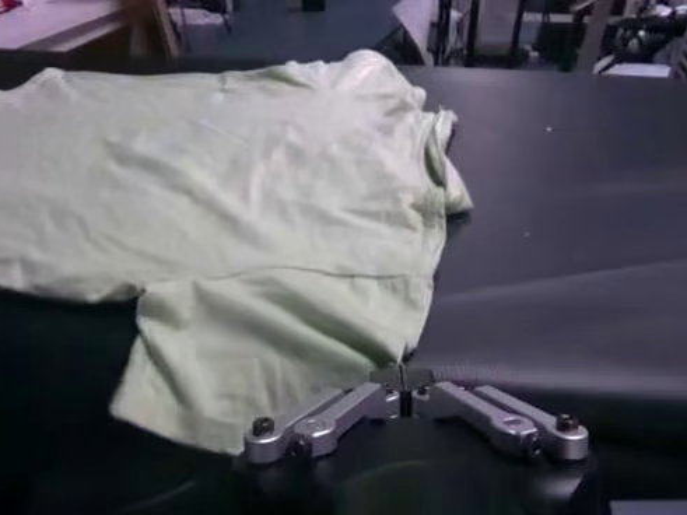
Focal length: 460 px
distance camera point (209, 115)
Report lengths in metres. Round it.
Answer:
0.52 m.
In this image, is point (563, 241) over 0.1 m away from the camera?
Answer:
Yes.
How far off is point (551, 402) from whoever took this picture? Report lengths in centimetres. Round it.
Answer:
24 cm.
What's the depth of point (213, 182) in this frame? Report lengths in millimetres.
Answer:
398 mm.
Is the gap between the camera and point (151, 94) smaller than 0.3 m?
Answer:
No.
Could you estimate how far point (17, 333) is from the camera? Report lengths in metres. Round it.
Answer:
0.29 m.
